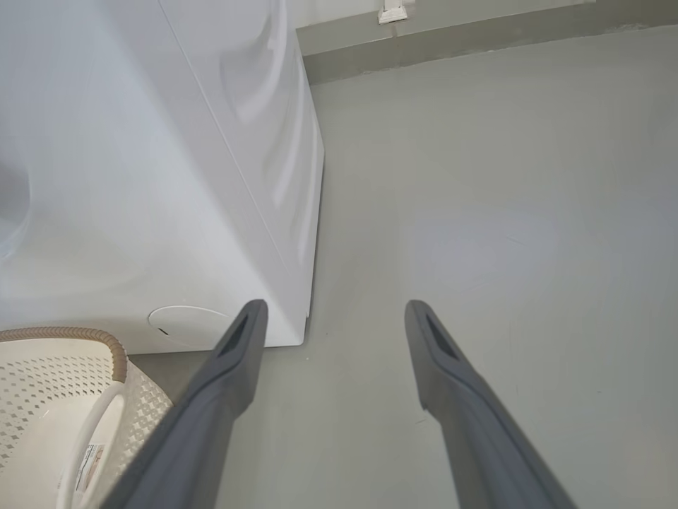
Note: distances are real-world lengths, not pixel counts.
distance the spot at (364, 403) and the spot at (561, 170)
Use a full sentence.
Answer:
The spot at (561, 170) lies at a distance from the spot at (364, 403) of about 0.440 m.
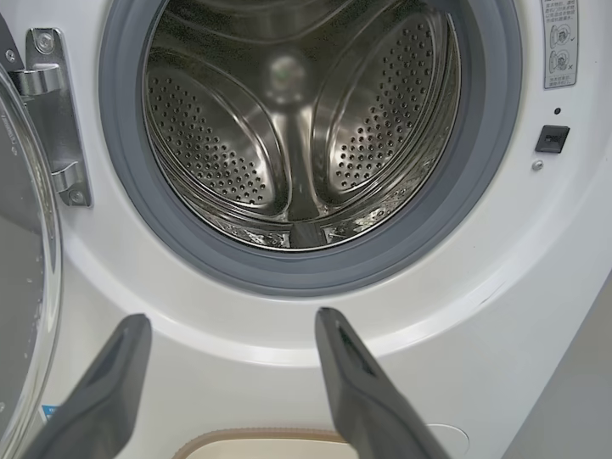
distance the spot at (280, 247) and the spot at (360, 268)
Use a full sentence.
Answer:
The spot at (360, 268) lies at a distance from the spot at (280, 247) of about 0.084 m.
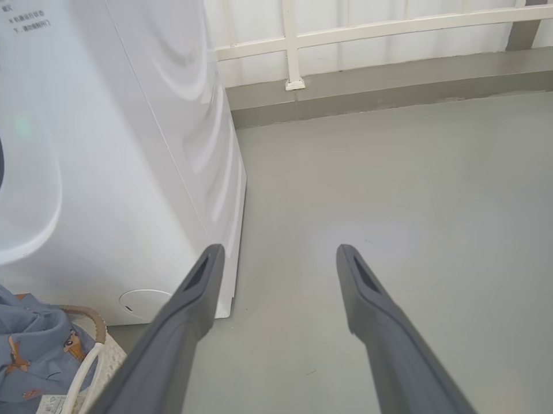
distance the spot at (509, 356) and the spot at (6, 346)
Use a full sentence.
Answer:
The spot at (6, 346) lies at a distance from the spot at (509, 356) of about 0.598 m.
